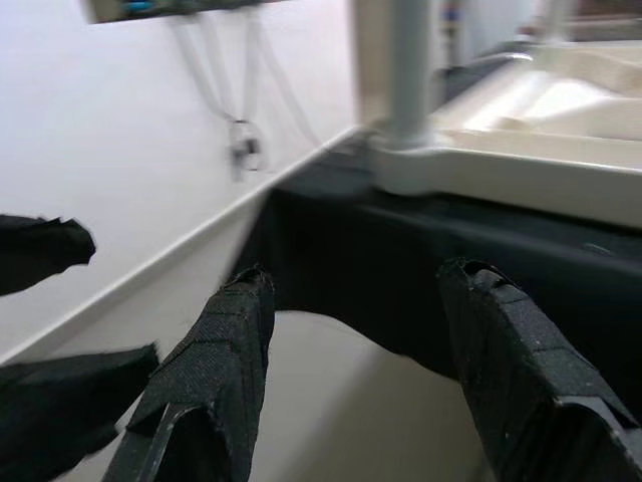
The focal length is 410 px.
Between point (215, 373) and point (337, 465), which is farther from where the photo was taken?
point (337, 465)

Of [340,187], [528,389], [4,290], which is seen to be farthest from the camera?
[340,187]

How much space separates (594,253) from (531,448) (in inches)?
8.86

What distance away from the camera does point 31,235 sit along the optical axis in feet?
0.454

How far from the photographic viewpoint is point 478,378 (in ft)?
0.265

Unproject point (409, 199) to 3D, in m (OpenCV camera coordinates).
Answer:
(0.072, -0.030, 0.330)

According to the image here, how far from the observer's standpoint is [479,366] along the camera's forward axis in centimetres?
8.0

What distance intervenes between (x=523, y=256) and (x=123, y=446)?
10.14 inches

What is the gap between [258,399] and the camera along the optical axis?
8.2 centimetres

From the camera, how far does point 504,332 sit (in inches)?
2.78

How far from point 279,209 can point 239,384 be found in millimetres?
310

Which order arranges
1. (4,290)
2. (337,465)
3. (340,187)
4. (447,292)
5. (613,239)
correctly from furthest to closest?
(337,465) > (340,187) > (613,239) > (4,290) > (447,292)

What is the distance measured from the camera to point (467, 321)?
0.086 m

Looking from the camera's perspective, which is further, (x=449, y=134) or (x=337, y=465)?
(x=337, y=465)

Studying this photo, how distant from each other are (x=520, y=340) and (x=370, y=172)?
323mm

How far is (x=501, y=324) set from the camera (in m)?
0.072

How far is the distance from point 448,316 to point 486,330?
0.066 ft

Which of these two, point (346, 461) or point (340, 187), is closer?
point (340, 187)

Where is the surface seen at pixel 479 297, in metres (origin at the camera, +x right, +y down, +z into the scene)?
(0.032, 0.012, 0.081)

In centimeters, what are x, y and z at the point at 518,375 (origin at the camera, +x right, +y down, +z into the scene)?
(3.2, 2.3, 6.7)

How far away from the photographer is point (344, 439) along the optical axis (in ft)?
2.592

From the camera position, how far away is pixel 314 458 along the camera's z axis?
2.537 ft
